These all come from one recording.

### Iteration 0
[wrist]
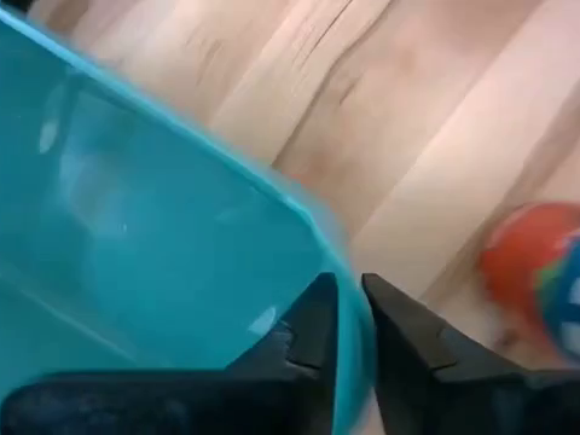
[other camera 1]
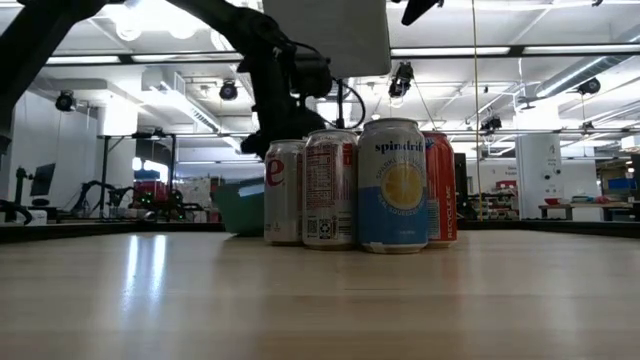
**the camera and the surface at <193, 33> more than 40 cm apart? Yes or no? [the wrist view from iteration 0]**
no


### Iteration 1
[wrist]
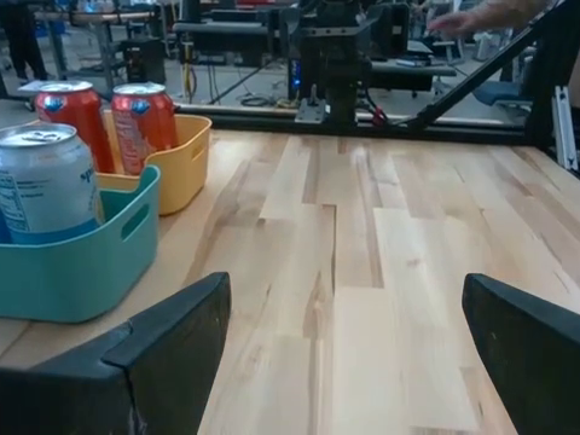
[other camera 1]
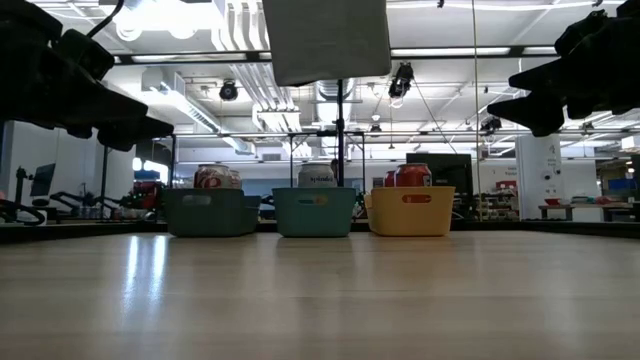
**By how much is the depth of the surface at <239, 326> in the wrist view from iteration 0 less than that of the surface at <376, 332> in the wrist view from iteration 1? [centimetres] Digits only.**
10.3

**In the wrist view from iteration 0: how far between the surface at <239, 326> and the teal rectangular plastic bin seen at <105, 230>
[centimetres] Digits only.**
7.7

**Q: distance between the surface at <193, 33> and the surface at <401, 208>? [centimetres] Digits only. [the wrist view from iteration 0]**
12.4

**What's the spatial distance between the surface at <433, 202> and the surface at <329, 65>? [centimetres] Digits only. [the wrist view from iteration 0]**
7.9

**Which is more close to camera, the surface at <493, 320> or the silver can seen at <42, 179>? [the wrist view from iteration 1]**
surface at <493, 320>

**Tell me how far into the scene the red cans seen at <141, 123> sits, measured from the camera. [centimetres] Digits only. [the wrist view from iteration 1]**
43.1

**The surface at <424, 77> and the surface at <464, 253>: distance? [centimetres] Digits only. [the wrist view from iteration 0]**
8.4

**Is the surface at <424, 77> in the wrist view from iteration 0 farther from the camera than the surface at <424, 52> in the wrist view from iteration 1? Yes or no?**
no

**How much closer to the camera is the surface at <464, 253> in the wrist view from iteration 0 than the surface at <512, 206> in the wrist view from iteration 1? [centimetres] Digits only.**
29.7

